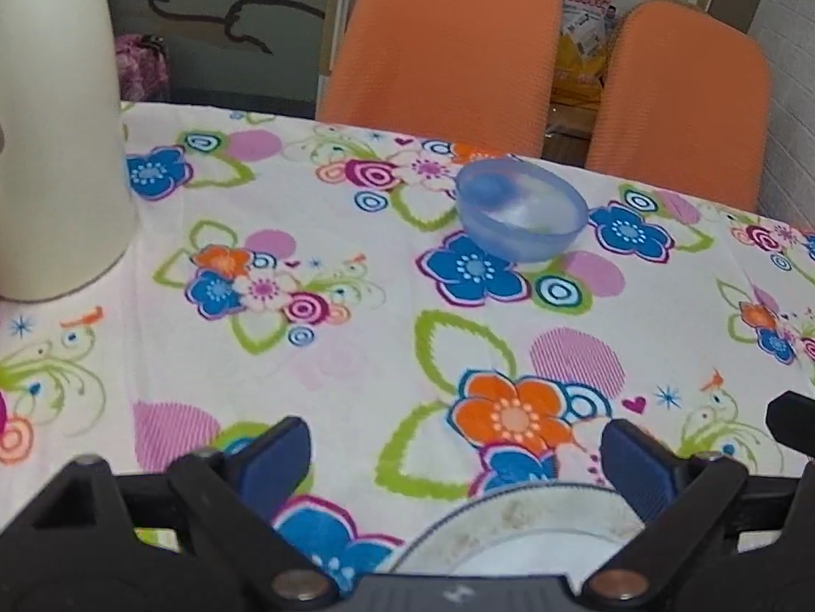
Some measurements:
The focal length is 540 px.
true width of the translucent blue bowl - 3.6 inches
proximity winner the large white plate vs the translucent blue bowl - The large white plate
